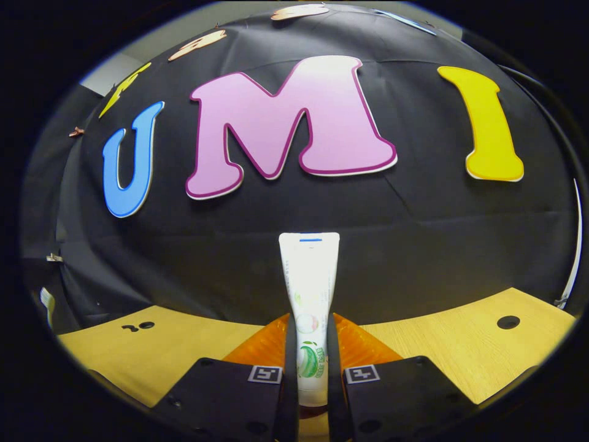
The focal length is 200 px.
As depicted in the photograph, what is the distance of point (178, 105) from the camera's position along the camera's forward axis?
12.30 inches

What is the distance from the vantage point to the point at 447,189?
251 millimetres

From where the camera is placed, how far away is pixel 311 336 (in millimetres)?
110

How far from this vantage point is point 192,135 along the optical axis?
12.27 inches

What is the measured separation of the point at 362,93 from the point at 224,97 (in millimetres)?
252

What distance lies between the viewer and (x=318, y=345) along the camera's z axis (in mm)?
107

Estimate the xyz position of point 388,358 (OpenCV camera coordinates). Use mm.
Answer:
(44, 76, 66)

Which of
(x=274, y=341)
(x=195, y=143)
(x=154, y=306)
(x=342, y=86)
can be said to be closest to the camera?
(x=274, y=341)

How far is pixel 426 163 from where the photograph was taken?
0.25 meters

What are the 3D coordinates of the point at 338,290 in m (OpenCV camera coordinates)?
(0.076, 0.140, 0.324)

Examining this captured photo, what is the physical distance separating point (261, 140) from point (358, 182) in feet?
0.56

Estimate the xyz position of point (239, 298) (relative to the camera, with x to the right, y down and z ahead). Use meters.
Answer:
(-0.120, 0.186, 0.381)

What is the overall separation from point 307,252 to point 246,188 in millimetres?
231

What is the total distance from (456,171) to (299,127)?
277 mm

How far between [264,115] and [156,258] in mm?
448

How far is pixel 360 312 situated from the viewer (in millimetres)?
326

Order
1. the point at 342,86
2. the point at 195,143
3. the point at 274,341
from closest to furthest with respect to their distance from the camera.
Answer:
1. the point at 274,341
2. the point at 342,86
3. the point at 195,143

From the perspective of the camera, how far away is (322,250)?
0.380 feet

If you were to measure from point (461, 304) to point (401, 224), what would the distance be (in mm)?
274

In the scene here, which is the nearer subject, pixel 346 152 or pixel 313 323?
pixel 313 323

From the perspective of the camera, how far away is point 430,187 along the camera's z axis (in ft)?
0.85

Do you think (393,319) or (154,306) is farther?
(154,306)
